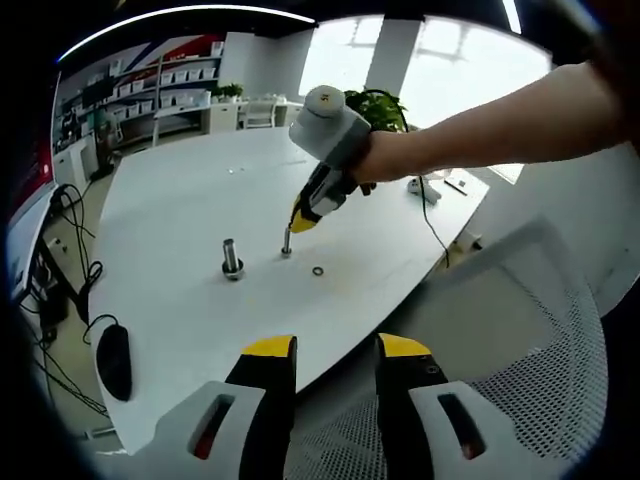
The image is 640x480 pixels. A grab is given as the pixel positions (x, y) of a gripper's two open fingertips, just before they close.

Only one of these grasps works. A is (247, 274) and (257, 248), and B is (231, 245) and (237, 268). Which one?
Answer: B

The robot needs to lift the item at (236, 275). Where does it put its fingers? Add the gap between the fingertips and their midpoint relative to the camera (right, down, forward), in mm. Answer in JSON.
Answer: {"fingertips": [[217, 269], [245, 247]], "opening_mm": 63, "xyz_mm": [-153, 24, 295]}

